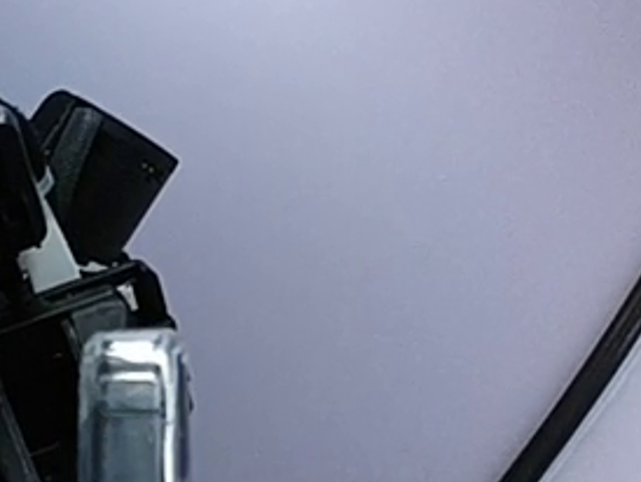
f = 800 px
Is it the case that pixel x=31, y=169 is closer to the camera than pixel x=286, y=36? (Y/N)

Y

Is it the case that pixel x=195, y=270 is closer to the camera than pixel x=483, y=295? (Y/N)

Y

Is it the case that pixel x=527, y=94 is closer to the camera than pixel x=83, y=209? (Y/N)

N

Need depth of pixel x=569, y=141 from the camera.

88.0 cm or so.

